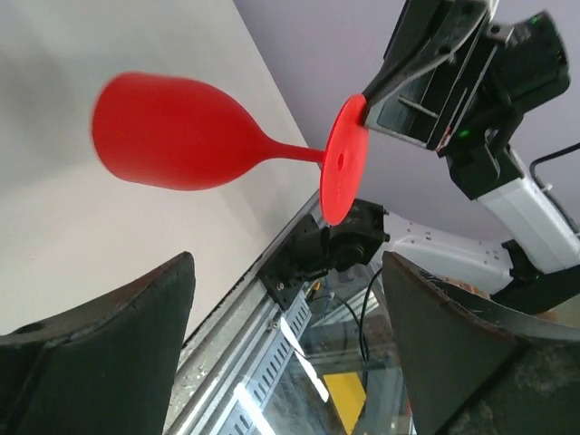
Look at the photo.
sideways offset of the red disc from fingertips (cm; count left as positive) ... -3.2
TCP approach distance the red disc (cm) ... 6.9
